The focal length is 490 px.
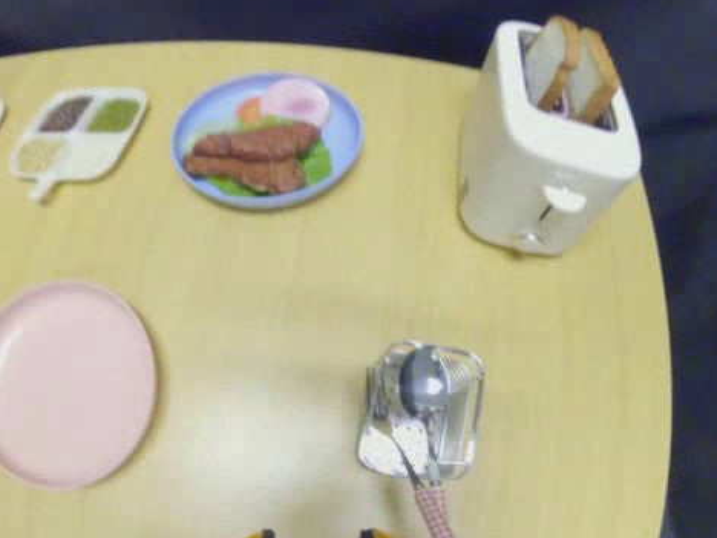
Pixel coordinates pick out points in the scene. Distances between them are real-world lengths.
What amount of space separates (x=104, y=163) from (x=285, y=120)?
21.0 centimetres

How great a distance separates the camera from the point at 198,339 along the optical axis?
42.2 cm

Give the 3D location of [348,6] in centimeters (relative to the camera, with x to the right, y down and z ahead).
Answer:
(-0.8, -44.6, 62.9)

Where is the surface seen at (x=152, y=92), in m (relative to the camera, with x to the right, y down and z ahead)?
(-0.261, -0.273, 0.569)

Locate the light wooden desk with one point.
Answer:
(287, 318)

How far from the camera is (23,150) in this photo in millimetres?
493

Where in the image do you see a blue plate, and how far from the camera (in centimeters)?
(193,127), 51.8 centimeters

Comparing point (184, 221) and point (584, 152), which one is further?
point (184, 221)

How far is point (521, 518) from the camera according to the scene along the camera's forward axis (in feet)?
1.19

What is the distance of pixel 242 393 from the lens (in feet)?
1.32

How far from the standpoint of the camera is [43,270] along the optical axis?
1.438 feet

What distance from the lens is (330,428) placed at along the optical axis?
39.5 centimetres

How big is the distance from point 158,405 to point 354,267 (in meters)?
0.23

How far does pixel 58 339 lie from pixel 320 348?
250mm

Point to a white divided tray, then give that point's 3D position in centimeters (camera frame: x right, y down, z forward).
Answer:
(78,134), at (-33.0, -19.9, 50.8)

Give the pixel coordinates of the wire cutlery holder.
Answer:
[391, 451]

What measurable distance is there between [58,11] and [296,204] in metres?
0.61

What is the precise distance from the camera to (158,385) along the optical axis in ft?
1.30

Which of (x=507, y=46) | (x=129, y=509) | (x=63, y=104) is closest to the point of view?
(x=129, y=509)

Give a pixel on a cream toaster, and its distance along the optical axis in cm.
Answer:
[544, 150], 35.2 cm

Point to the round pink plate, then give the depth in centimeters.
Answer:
[62, 383], 37.9 centimeters

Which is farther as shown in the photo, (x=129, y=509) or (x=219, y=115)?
(x=219, y=115)

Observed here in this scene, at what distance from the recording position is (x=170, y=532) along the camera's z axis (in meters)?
0.33
